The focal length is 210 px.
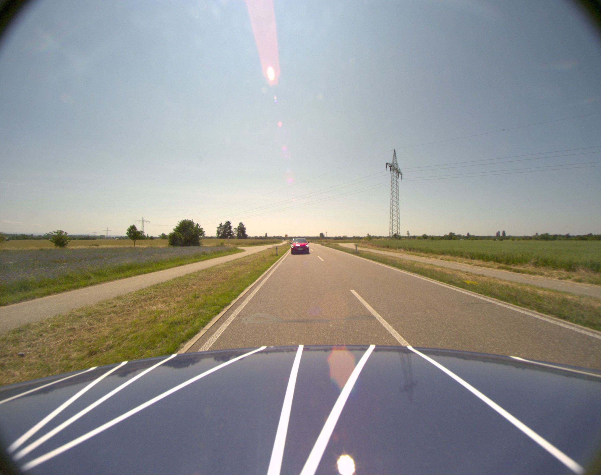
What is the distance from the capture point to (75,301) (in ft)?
21.4

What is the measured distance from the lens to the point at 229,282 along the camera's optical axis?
27.9 ft

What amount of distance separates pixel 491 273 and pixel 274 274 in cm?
1043

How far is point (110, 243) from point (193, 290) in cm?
5763

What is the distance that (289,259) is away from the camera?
55.8ft

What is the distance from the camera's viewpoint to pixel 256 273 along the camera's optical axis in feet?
32.5

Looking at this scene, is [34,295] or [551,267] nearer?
[34,295]

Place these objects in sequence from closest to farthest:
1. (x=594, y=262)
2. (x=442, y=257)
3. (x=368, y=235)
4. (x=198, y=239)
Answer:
1. (x=594, y=262)
2. (x=442, y=257)
3. (x=198, y=239)
4. (x=368, y=235)

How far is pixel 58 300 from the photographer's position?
677 cm

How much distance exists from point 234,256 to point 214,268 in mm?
10609

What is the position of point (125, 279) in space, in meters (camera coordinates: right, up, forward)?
(-8.23, -1.86, 9.87)

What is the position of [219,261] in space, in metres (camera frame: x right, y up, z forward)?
(-6.71, -1.80, 17.19)

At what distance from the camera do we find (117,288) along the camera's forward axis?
824 centimetres

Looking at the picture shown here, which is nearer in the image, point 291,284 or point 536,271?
point 291,284

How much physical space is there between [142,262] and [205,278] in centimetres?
610

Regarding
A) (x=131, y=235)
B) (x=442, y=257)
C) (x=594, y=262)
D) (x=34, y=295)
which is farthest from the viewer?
(x=131, y=235)

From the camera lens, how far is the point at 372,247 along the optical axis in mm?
32957

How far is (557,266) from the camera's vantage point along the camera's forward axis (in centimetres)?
976

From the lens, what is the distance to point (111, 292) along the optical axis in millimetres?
7637

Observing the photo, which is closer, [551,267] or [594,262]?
[594,262]

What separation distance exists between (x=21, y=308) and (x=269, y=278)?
7328mm

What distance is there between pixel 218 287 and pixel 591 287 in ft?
42.7

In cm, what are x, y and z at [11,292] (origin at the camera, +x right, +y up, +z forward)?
(-921, -166, 669)
